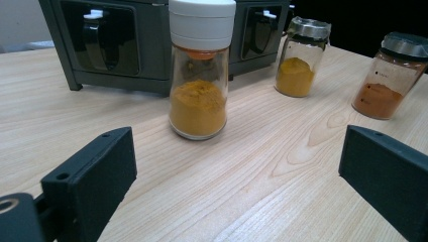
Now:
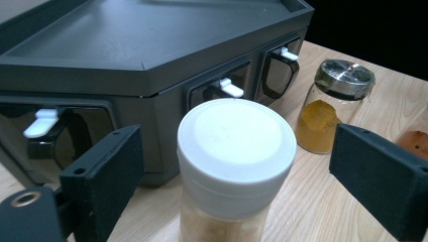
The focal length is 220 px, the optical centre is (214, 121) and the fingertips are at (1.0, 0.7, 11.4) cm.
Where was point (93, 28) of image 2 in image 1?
out of view
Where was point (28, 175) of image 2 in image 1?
[74, 75]
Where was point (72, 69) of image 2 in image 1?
out of view
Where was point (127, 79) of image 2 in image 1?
out of view
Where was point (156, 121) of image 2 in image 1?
[162, 27]
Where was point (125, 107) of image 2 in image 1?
[143, 12]
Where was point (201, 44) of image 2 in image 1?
out of view
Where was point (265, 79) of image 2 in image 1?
[253, 41]
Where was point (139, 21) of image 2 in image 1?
out of view
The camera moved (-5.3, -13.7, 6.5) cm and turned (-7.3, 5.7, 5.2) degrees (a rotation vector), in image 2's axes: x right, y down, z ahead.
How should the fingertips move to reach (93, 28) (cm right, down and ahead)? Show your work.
In image 1: out of view, so can't triangulate
Depth by eye: about 23.7 cm
Right of the camera: about -13.2 cm
Down from the camera: about -10.1 cm
Offset = (right, down, depth) - fingertips = (-13.2, -10.1, 23.7) - (1.0, 0.7, 11.4) = (-14.2, -10.8, 12.3) cm
If I closed now, would that point be between the fingertips? no
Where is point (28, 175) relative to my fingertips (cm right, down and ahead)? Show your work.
In image 1: (74, 75)
Lens distortion: small
Without the rotation = (74, 75) rotated by (7.3, -5.7, -5.2) degrees = (30, 56)
Parallax in y = 56 - 175 = -119 px
Pixels from centre = 56 - 121 = -65 px
Depth = (focal length * move down - pixels from centre * move ahead) / parallax = (220 * (-13.7) - (-65) * 6.5) / (-119) = (-3014 - (-422.5)) / (-119) = -2591.5 / (-119) = 21.8 cm
Right of the camera: about -18.6 cm
Down from the camera: about 5.5 cm
Offset = (right, down, depth) - fingertips = (-18.6, 5.5, 21.8) - (1.0, 0.7, 11.4) = (-19.6, 4.8, 10.4) cm
If I closed now, would that point be between the fingertips? no
